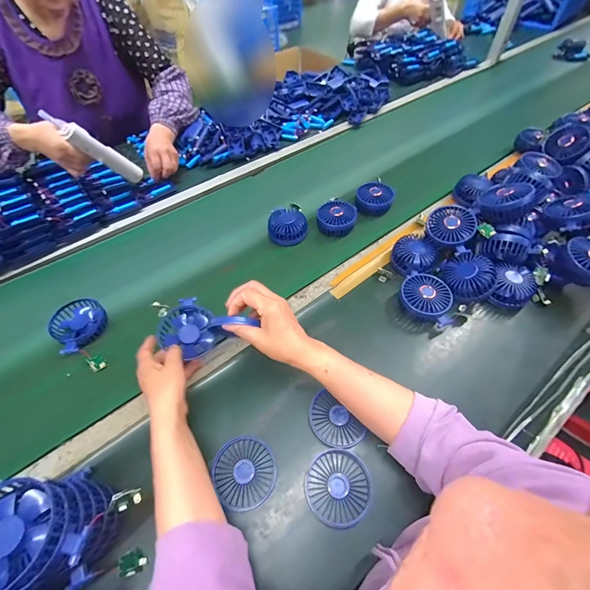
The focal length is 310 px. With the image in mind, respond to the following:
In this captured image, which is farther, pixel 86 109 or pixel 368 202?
pixel 86 109

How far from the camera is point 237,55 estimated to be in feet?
7.567

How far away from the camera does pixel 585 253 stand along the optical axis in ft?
1.705

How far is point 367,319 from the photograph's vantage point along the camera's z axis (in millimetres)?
585

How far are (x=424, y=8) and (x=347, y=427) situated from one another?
144.9 cm

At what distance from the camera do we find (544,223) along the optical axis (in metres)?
0.613

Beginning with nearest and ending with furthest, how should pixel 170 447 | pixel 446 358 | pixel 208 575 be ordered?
pixel 208 575, pixel 170 447, pixel 446 358

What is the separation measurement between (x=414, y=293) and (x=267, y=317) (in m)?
0.290

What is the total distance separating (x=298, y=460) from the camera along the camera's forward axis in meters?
0.441

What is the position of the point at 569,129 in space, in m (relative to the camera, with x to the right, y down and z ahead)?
(0.627, -0.379, 0.708)

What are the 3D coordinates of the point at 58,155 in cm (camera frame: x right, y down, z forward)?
(-51.5, -30.4, 67.6)

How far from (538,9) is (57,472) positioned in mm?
2098

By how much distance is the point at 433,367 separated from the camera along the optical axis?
0.531m

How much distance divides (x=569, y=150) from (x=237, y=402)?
88.2cm

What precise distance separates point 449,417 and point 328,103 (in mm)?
963

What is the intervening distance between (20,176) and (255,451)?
2.829 ft

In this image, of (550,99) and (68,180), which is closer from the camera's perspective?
(68,180)

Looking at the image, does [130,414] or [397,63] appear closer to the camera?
[130,414]

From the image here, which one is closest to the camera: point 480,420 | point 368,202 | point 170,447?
point 170,447

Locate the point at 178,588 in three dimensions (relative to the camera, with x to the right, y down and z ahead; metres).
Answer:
(-0.114, 0.286, 0.302)

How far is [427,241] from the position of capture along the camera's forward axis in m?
0.606

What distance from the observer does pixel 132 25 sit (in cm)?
77.8

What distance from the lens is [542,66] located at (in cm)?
120.5
